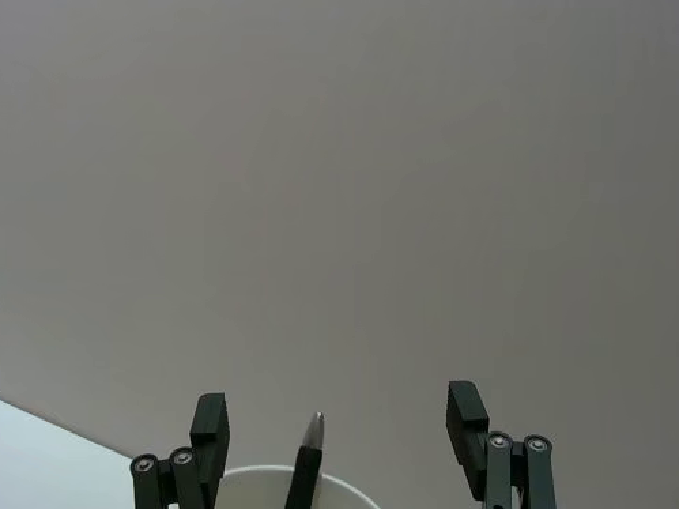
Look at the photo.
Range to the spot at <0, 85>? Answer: about 0.440 m
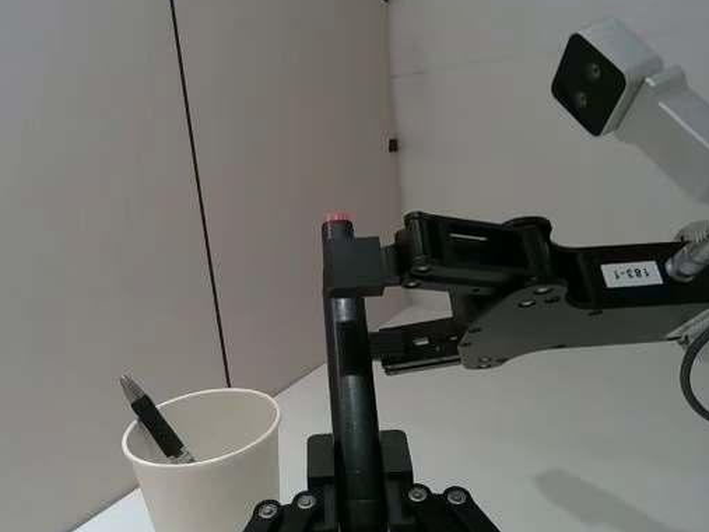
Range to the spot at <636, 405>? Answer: about 0.533 m
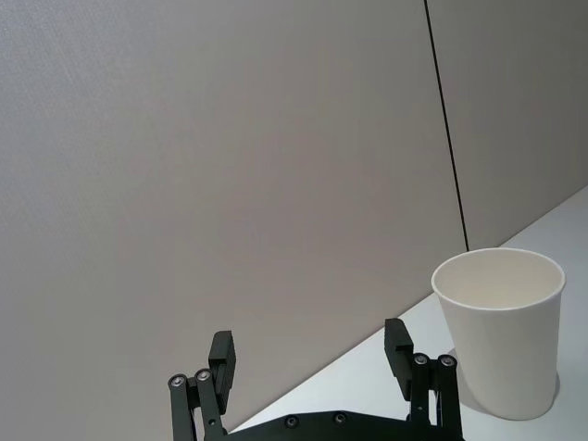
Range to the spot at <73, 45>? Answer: about 0.259 m
